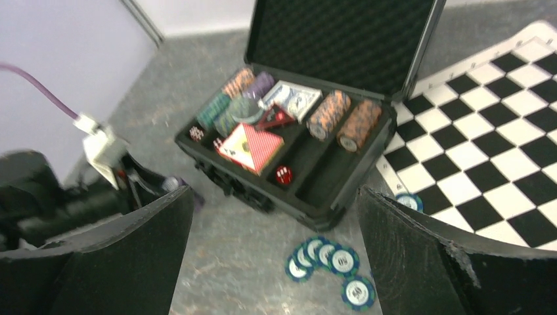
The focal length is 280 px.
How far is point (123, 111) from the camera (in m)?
0.759
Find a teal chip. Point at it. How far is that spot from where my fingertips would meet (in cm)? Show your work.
Where the fingertips would meet: at (274, 190), depth ~ 15.0 cm
Teal chip: at (343, 260), depth ~ 36.4 cm
Ahead = object depth - fingertip depth = 36.4 - 15.0 = 21.4 cm
Right of the fingertips ~ 8.6 cm
Down from the fingertips ~ 11.5 cm
Total distance = sqrt(ahead**2 + right**2 + down**2) = sqrt(21.4**2 + 8.6**2 + 11.5**2) = 25.8 cm
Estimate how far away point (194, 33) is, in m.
0.848
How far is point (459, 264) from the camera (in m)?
0.066
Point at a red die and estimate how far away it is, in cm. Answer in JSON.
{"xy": [283, 170], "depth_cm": 40.6}
